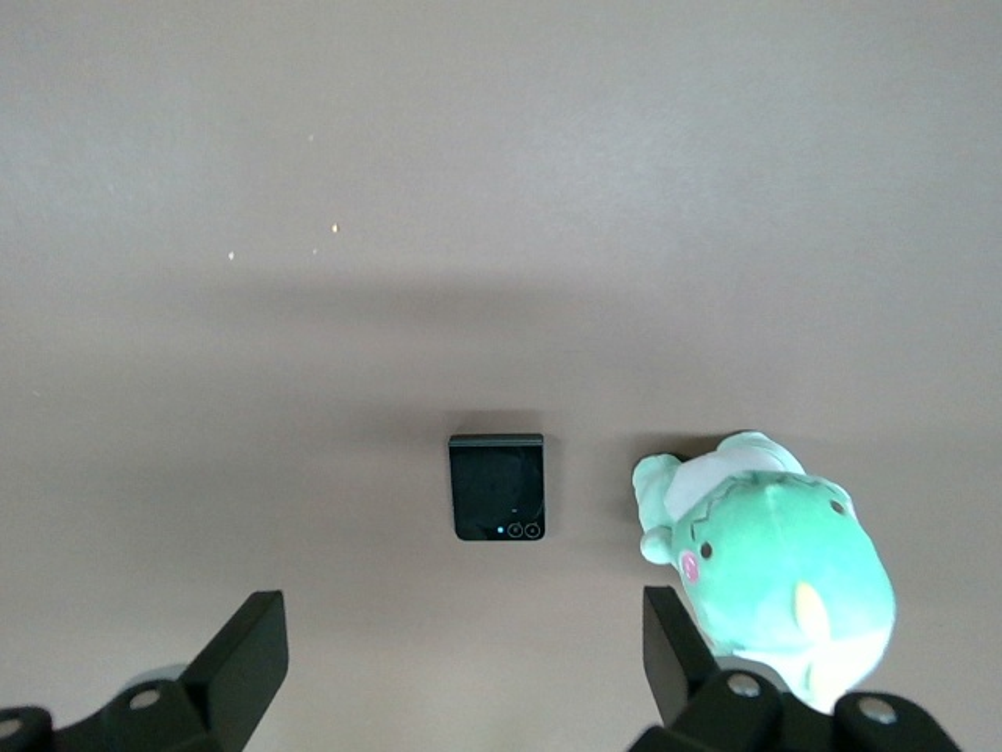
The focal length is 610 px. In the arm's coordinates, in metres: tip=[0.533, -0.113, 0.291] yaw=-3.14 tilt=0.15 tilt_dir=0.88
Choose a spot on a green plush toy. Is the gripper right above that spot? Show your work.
Green plush toy: pixel (771, 549)
Going straight down, the gripper lands at: (522, 369)
Gap right in the image ~ 0.126 m
Gap up in the image ~ -0.049 m
Image right, in the arm's axes = (cos(yaw), sin(yaw)) = (cos(-3.14), sin(-3.14)) = (-1.000, -0.002)
Image up, in the arm's axes = (-sin(yaw), cos(yaw)) = (0.002, -1.000)
Move = gap right * image right + gap up * image up = 0.126 * (-1.000, -0.002) + (-0.049) * (0.002, -1.000) = (-0.126, 0.049) m
New position = tip + move = (0.533, -0.113) + (-0.126, 0.049) = (0.407, -0.064) m
Length of the move = sqrt((-0.126)**2 + 0.049**2) = 0.135 m
Lined up (within 0.02 m)? 0.135 >= 0.02, so no
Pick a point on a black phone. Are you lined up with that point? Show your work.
Black phone: pixel (495, 469)
Going straight down, the gripper lands at: (522, 369)
Gap right in the image ~ -0.019 m
Gap up in the image ~ -0.073 m
Image right, in the arm's axes = (cos(yaw), sin(yaw)) = (cos(-3.14), sin(-3.14)) = (-1.000, -0.002)
Image up, in the arm's axes = (-sin(yaw), cos(yaw)) = (0.002, -1.000)
Move = gap right * image right + gap up * image up = -0.019 * (-1.000, -0.002) + (-0.073) * (0.002, -1.000) = (0.019, 0.073) m
New position = tip + move = (0.533, -0.113) + (0.019, 0.073) = (0.552, -0.040) m
Length of the move = sqrt(0.019**2 + 0.073**2) = 0.075 m
Lined up (within 0.02 m)? 0.075 >= 0.02, so no
